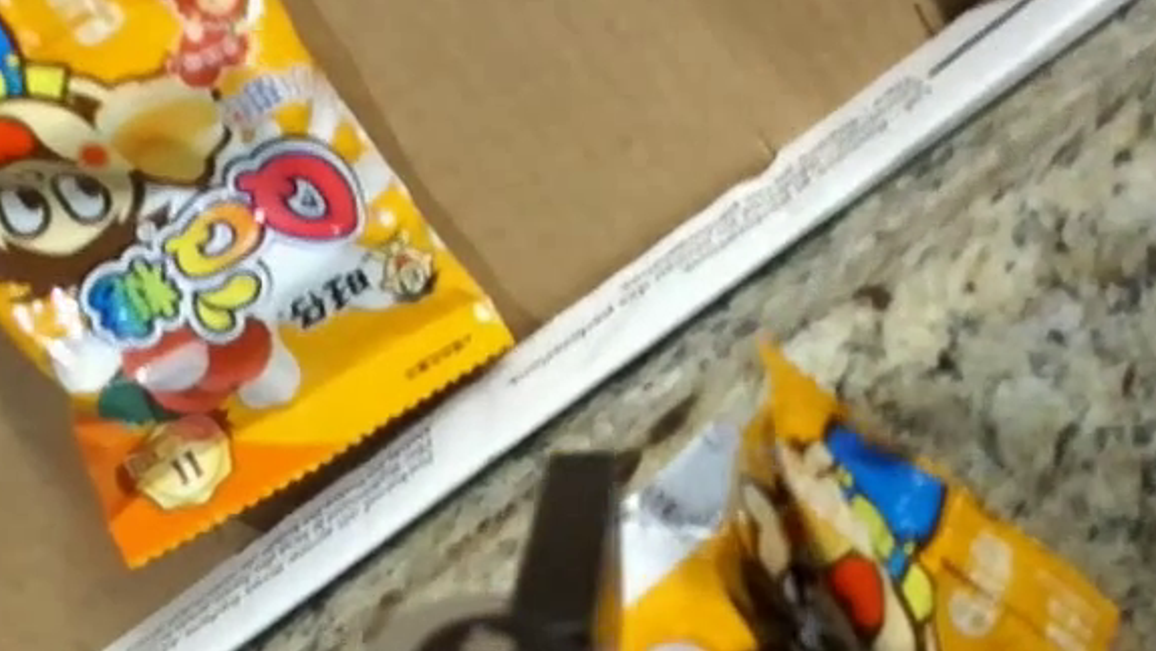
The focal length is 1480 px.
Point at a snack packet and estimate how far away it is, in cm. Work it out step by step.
Location: (121, 154)
Edge pixels: (10, 338), (346, 109)
Size in the image = √((346 − 10)² + (338 − 109)²) = 407 px
Real size ≈ 8.2 cm
Depth = focal length × real size / size in the image = 1480 × 8.2 / 407 = 29.8 cm
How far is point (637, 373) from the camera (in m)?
0.294
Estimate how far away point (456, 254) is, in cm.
32.9
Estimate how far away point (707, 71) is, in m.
0.329
